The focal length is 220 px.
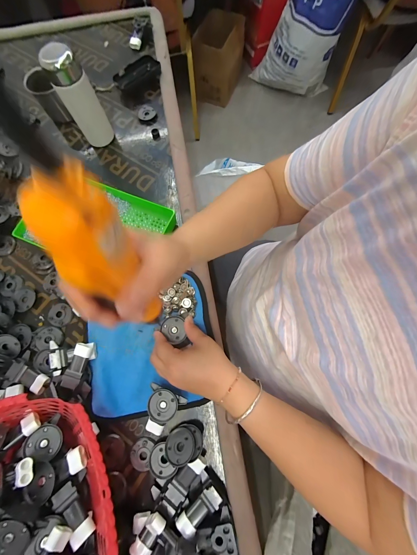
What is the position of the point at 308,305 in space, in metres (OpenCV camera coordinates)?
(0.115, 0.032, 0.251)

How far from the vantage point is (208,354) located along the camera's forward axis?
28.3cm

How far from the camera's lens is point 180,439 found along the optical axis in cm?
31.0

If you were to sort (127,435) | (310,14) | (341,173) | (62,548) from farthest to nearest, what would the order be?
(310,14)
(127,435)
(62,548)
(341,173)

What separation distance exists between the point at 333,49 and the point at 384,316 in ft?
6.250

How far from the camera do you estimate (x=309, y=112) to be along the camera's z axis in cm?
151.9

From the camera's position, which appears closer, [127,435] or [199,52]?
[127,435]

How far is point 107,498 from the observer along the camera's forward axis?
24.9cm

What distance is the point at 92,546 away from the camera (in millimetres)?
254

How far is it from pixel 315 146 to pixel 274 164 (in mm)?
57

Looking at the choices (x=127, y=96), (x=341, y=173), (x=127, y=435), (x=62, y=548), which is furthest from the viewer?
(x=127, y=96)

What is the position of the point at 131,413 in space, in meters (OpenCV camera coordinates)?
(-0.116, 0.204, 0.327)

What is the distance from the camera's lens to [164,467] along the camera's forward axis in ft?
1.004

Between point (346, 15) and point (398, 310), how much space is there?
183.9 centimetres

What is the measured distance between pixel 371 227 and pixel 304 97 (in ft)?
6.488

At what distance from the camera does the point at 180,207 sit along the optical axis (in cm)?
41.0

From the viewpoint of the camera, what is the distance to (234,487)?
0.301 metres

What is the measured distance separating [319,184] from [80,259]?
243mm

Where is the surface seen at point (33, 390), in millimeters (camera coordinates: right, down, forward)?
(-258, 167, 322)

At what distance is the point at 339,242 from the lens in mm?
216

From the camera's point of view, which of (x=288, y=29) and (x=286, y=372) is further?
(x=288, y=29)

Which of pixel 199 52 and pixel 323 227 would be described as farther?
pixel 199 52

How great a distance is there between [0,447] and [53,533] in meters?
0.111
